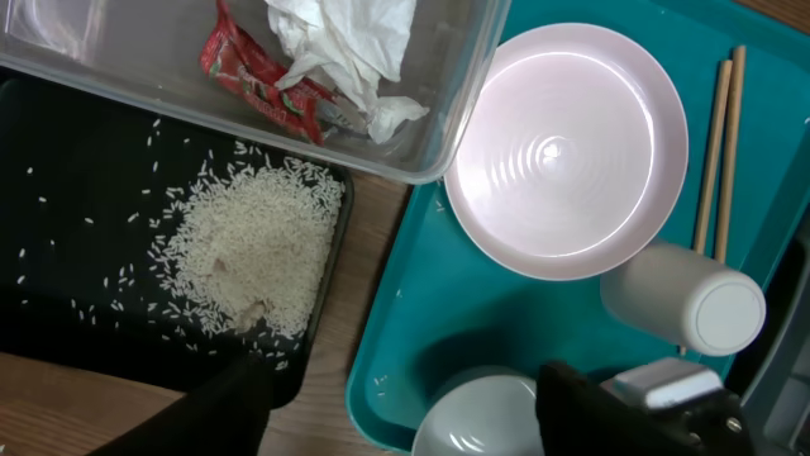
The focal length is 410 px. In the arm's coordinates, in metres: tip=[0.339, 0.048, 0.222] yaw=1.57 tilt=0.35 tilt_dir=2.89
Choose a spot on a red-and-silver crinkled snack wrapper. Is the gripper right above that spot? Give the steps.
Red-and-silver crinkled snack wrapper: at (237, 63)
Spot straight below the gripper: (379, 236)
Gap right in the image ≈ -0.088 m
Gap up in the image ≈ 0.114 m
Image right, in the arm's axes = (cos(yaw), sin(yaw)) = (cos(1.57), sin(1.57)) = (0.001, 1.000)
Image up, in the arm's axes = (-sin(yaw), cos(yaw)) = (-1.000, 0.001)
Move = gap right * image right + gap up * image up = -0.088 * (0.001, 1.000) + 0.114 * (-1.000, 0.001) = (-0.114, -0.088) m
Target = tip + move = (0.339, 0.048) + (-0.114, -0.088) = (0.225, -0.040) m
Length of the move = sqrt((-0.114)^2 + (-0.088)^2) = 0.144 m
Lined up (within 0.02 m)? 0.144 >= 0.02, so no
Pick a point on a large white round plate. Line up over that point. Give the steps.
Large white round plate: at (566, 172)
Spot straight below the gripper: (379, 236)
Gap right in the image ≈ 0.145 m
Gap up in the image ≈ 0.051 m
Image right, in the arm's axes = (cos(yaw), sin(yaw)) = (cos(1.57), sin(1.57)) = (0.001, 1.000)
Image up, in the arm's axes = (-sin(yaw), cos(yaw)) = (-1.000, 0.001)
Move = gap right * image right + gap up * image up = 0.145 * (0.001, 1.000) + 0.051 * (-1.000, 0.001) = (-0.051, 0.145) m
Target = tip + move = (0.339, 0.048) + (-0.051, 0.145) = (0.288, 0.193) m
Length of the move = sqrt((-0.051)^2 + 0.145^2) = 0.154 m
Lined up before moving (within 0.02 m)? 0.154 >= 0.02, so no
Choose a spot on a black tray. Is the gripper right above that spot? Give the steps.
Black tray: at (74, 134)
Spot straight below the gripper: (379, 236)
Gap right in the image ≈ -0.219 m
Gap up in the image ≈ 0.075 m
Image right, in the arm's axes = (cos(yaw), sin(yaw)) = (cos(1.57), sin(1.57)) = (0.001, 1.000)
Image up, in the arm's axes = (-sin(yaw), cos(yaw)) = (-1.000, 0.001)
Move = gap right * image right + gap up * image up = -0.219 * (0.001, 1.000) + 0.075 * (-1.000, 0.001) = (-0.075, -0.219) m
Target = tip + move = (0.339, 0.048) + (-0.075, -0.219) = (0.264, -0.171) m
Length of the move = sqrt((-0.075)^2 + (-0.219)^2) = 0.231 m
Lined up (within 0.02 m)? 0.231 >= 0.02, so no
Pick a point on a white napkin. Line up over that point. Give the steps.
White napkin: at (344, 37)
Spot straight below the gripper: (379, 236)
Gap right in the image ≈ -0.023 m
Gap up in the image ≈ 0.131 m
Image right, in the arm's axes = (cos(yaw), sin(yaw)) = (cos(1.57), sin(1.57)) = (0.001, 1.000)
Image up, in the arm's axes = (-sin(yaw), cos(yaw)) = (-1.000, 0.001)
Move = gap right * image right + gap up * image up = -0.023 * (0.001, 1.000) + 0.131 * (-1.000, 0.001) = (-0.131, -0.023) m
Target = tip + move = (0.339, 0.048) + (-0.131, -0.023) = (0.208, 0.025) m
Length of the move = sqrt((-0.131)^2 + (-0.023)^2) = 0.133 m
Lined up before moving (within 0.02 m)? 0.133 >= 0.02, so no
